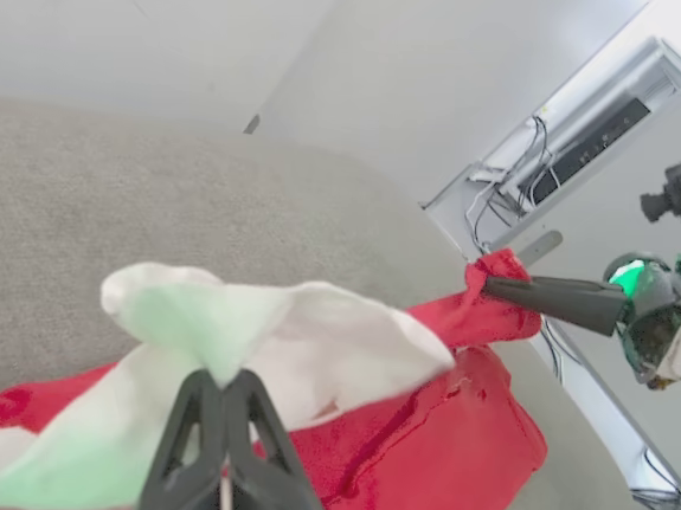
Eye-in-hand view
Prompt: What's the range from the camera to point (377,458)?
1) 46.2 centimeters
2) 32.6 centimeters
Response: 2)

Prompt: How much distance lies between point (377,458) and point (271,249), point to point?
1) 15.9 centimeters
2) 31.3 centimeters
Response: 1)

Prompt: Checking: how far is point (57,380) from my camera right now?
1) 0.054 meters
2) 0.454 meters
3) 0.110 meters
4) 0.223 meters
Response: 4)

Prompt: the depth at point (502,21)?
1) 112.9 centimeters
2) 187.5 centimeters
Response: 1)

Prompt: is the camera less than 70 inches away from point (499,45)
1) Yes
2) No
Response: 1)

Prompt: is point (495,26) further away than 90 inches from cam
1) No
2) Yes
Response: 1)

